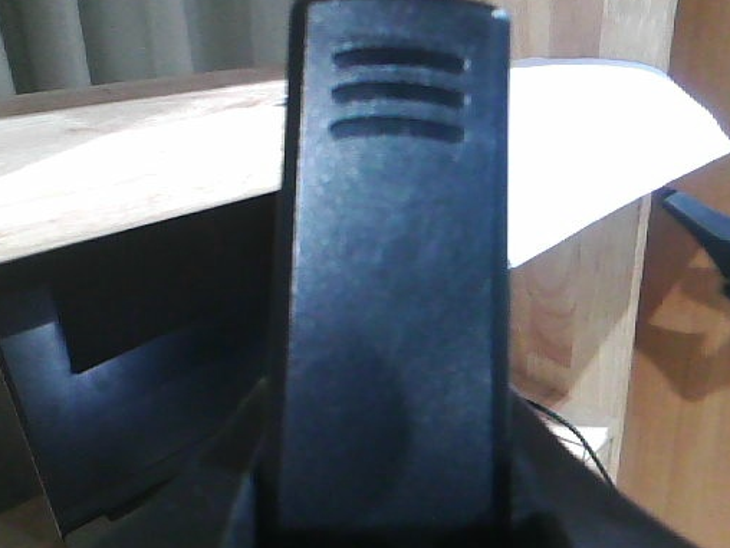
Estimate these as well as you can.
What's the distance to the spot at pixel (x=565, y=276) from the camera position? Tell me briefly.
About 725 millimetres from the camera.

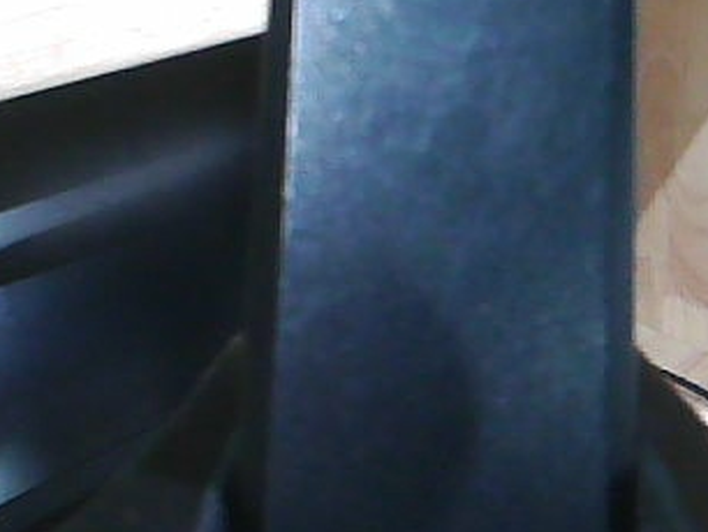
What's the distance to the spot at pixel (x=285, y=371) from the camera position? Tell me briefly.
About 90 millimetres from the camera.

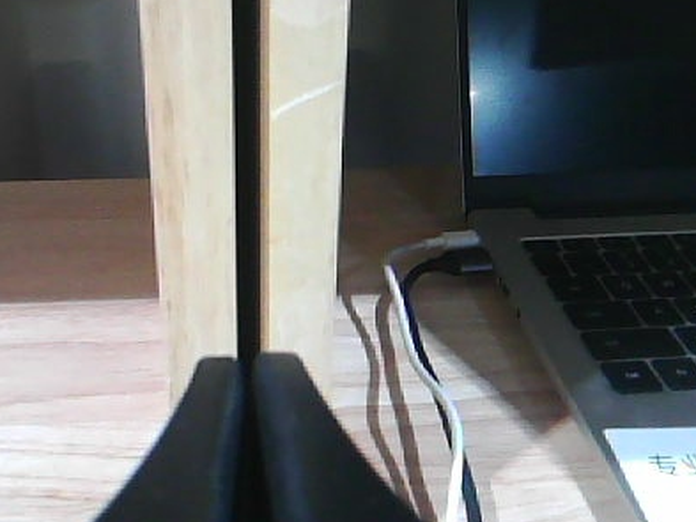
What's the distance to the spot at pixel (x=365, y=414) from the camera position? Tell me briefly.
About 356 millimetres from the camera.

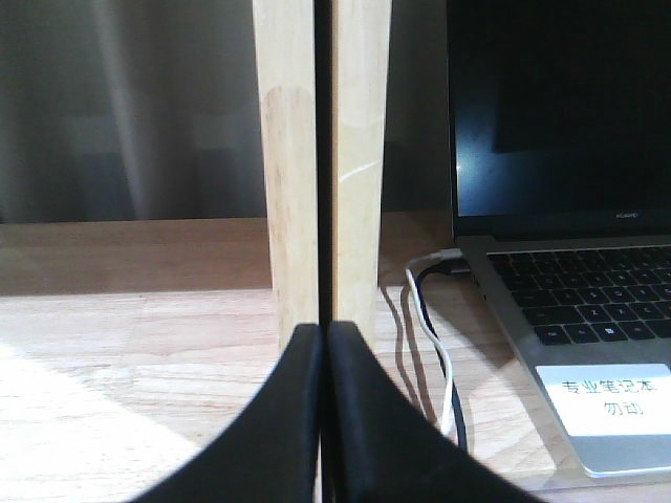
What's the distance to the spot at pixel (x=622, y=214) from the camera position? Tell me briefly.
About 437 millimetres from the camera.

